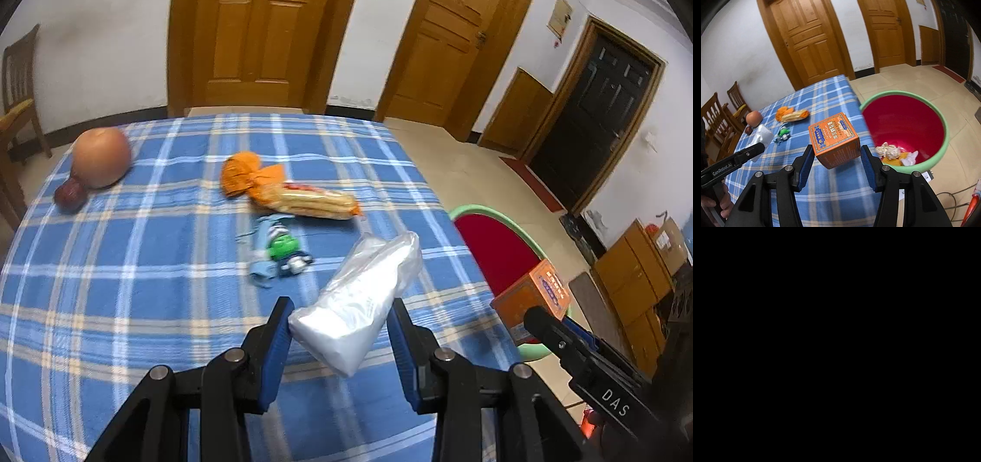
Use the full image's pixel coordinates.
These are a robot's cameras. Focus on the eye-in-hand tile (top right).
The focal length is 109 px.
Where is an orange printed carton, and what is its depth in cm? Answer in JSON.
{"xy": [835, 139], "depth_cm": 10.3}
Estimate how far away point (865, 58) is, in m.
1.405
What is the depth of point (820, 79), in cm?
175.9
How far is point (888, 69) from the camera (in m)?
1.613
